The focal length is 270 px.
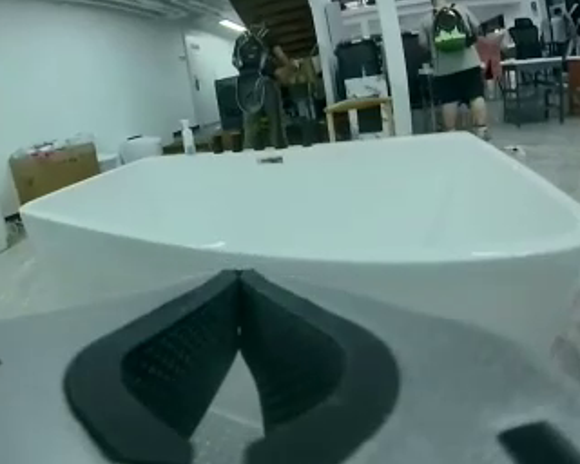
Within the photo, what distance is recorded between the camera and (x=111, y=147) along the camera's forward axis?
3158 millimetres

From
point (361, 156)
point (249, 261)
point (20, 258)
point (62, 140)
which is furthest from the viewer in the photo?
point (62, 140)

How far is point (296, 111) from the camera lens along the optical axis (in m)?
3.452

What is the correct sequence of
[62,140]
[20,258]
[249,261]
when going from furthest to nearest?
[62,140], [20,258], [249,261]

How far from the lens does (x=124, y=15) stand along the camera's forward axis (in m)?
2.764

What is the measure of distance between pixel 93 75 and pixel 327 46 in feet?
10.928

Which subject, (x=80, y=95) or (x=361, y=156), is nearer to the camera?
(x=361, y=156)

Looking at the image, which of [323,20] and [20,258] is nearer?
[20,258]

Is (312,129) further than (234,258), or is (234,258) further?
(312,129)

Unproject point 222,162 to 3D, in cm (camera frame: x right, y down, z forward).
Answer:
(-27.5, -27.7, 106.8)

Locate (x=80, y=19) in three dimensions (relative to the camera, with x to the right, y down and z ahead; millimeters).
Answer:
(-2722, -2618, 2151)

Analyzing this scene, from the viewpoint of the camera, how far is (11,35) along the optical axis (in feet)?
4.782

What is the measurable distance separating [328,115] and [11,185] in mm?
3181

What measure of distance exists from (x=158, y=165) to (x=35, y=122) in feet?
8.080

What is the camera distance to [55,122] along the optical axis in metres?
2.297

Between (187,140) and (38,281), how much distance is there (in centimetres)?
124.7

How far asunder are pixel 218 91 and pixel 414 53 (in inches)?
114.74

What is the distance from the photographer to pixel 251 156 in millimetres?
1036

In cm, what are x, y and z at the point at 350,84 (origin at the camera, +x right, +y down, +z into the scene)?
(74.0, -159.6, 277.1)

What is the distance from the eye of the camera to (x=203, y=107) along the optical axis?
5.064 meters

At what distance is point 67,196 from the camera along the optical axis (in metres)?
0.866

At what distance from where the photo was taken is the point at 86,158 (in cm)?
202.2

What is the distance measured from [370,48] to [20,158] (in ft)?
13.897
